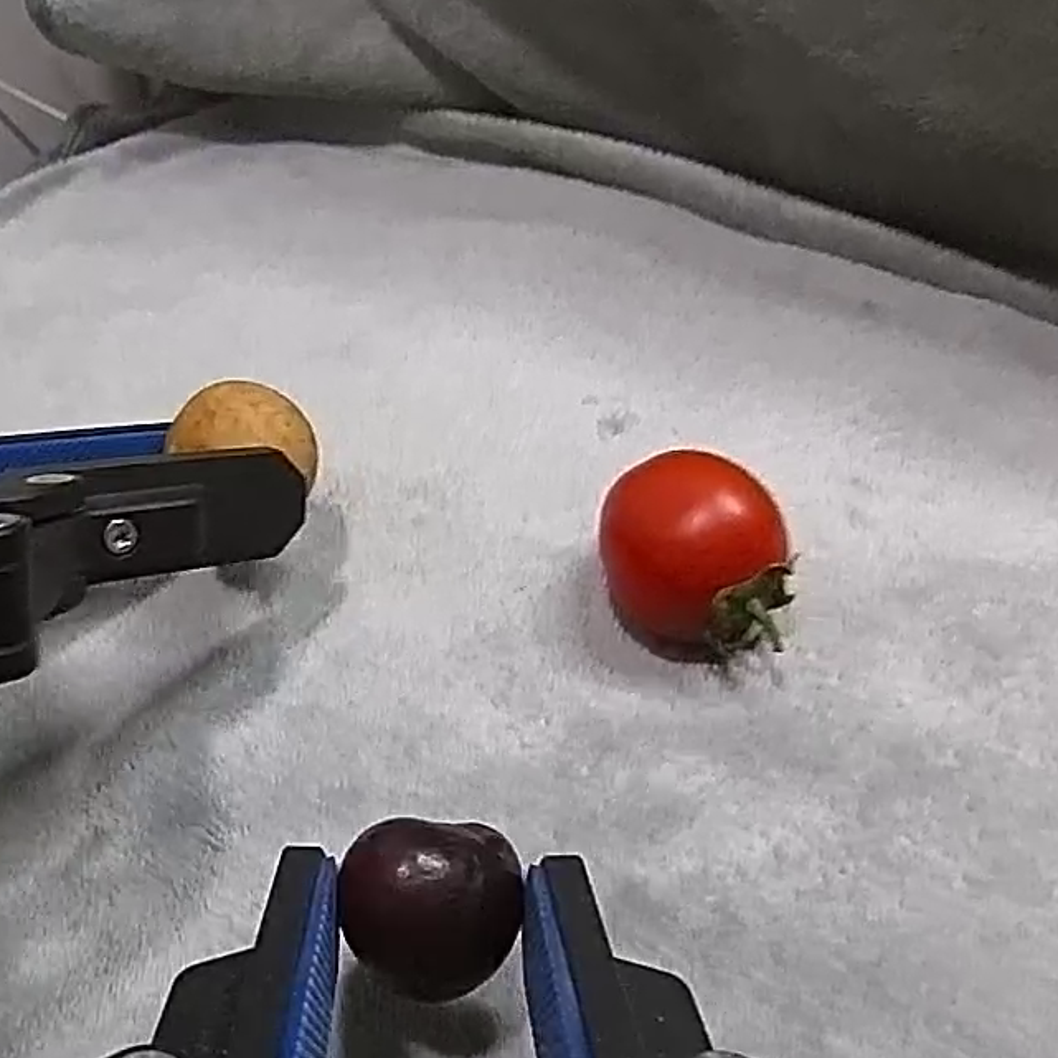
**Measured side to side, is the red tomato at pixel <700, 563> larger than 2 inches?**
No.

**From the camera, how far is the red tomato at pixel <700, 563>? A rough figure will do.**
Approx. 6 inches.

